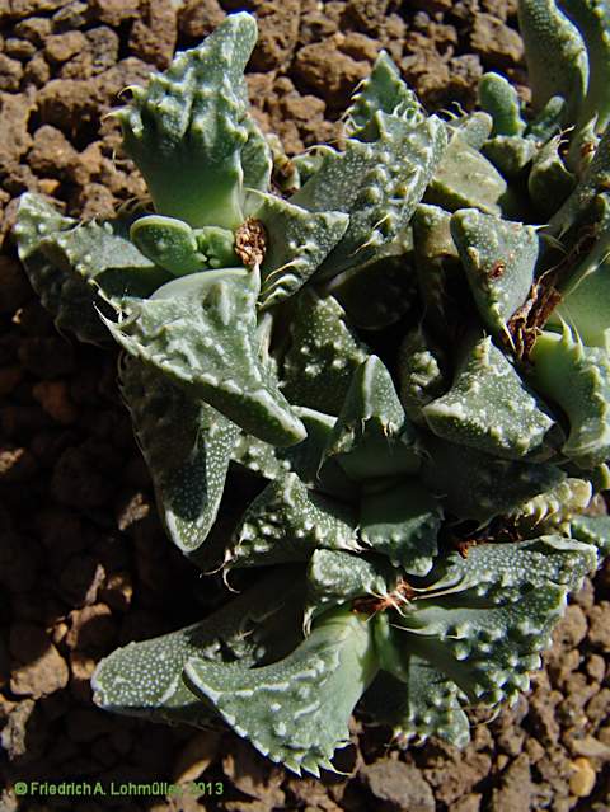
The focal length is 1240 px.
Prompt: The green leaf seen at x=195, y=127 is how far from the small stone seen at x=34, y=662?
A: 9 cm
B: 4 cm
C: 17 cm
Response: A

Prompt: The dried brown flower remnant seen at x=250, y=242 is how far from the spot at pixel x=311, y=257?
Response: 1 cm.

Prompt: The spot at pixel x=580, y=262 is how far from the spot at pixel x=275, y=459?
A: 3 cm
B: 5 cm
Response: B

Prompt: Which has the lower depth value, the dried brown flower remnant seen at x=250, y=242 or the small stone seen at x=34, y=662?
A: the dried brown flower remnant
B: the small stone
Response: A

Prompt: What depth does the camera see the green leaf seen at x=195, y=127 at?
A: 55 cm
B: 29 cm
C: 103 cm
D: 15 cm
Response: D

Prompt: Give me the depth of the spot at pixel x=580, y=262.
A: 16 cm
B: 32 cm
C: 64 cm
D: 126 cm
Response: A

